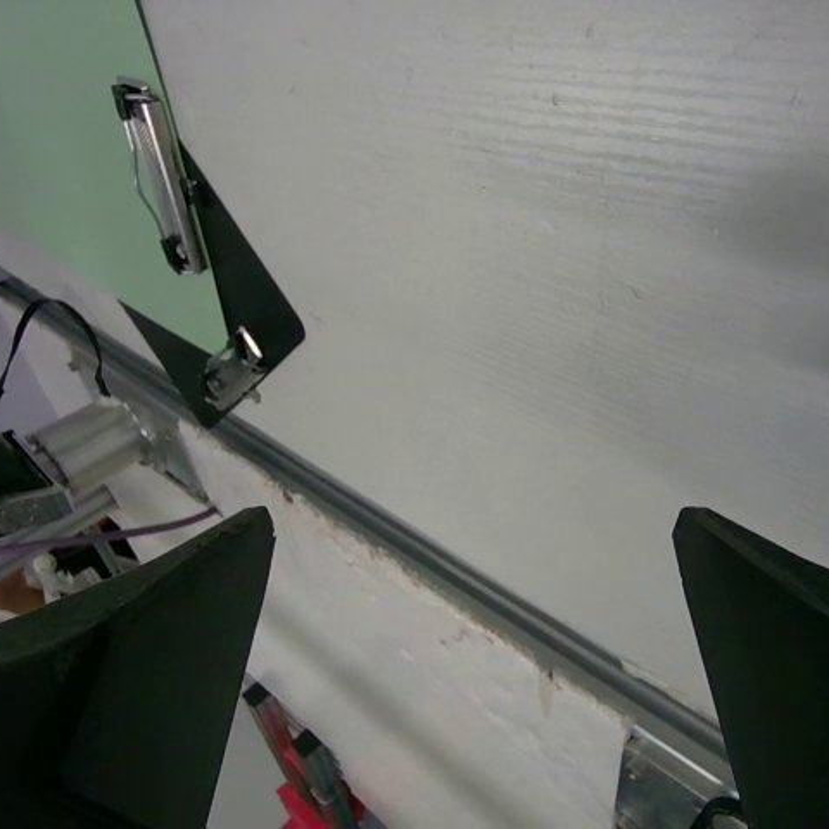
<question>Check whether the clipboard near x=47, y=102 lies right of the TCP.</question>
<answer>no</answer>
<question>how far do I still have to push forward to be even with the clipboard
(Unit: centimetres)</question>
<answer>Roughly 30.8 cm ahead of the tips.</answer>
